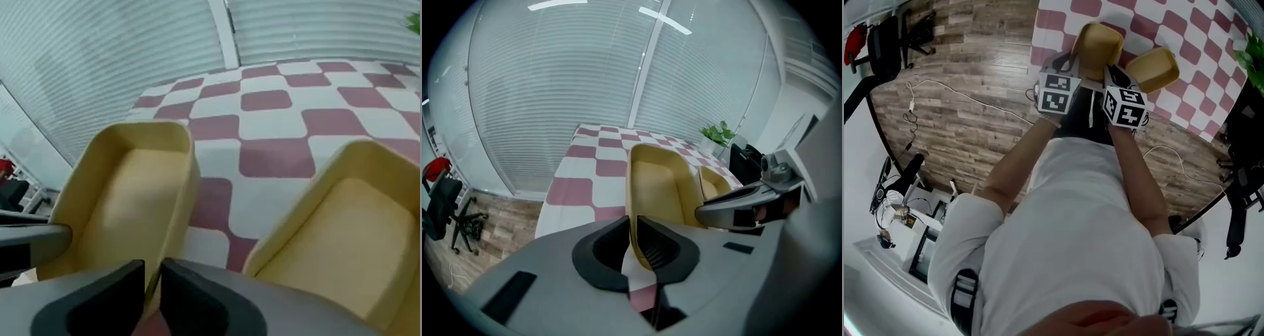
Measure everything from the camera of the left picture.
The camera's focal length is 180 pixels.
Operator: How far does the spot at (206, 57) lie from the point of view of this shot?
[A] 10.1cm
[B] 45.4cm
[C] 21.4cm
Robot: B
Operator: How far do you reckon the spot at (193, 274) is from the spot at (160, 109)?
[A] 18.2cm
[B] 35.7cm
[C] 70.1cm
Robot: B
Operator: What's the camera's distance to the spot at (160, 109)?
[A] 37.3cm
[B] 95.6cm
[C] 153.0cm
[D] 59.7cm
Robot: A
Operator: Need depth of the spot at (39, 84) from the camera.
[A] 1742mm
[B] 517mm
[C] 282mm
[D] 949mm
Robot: B
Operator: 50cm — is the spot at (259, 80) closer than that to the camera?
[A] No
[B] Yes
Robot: B
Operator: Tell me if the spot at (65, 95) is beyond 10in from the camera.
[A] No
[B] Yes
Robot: B
